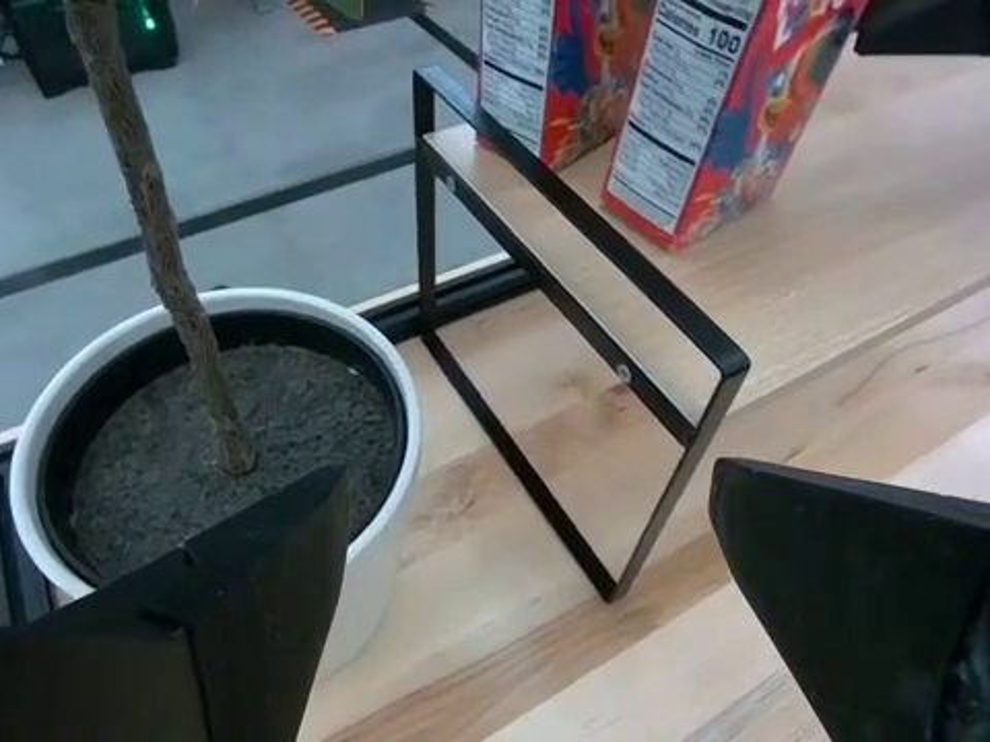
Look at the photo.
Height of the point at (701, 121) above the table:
20.6 centimeters
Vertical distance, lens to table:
32.8 centimeters
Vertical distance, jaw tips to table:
23.1 centimeters
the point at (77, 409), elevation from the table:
13.2 centimeters
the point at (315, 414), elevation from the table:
12.0 centimeters
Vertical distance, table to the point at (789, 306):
14.8 centimeters
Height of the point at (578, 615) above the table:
0.0 centimeters
